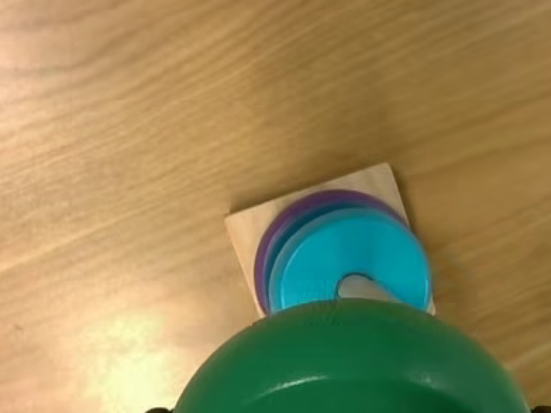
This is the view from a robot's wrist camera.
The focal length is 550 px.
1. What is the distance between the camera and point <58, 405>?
approx. 28.3 centimetres
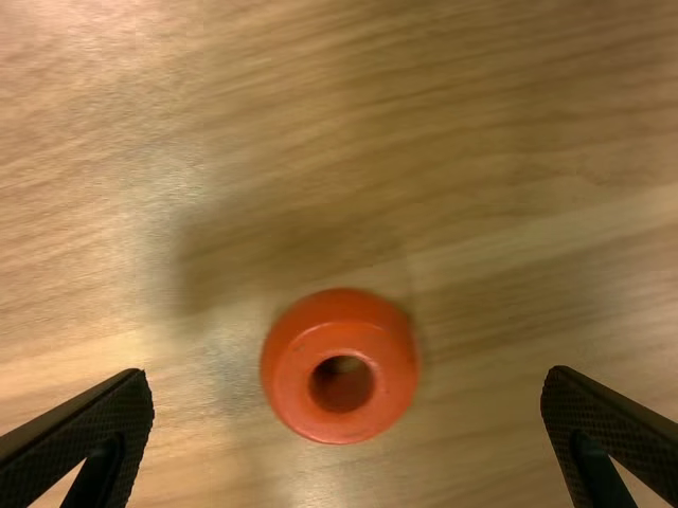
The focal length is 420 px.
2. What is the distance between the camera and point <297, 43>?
approx. 10.2 centimetres
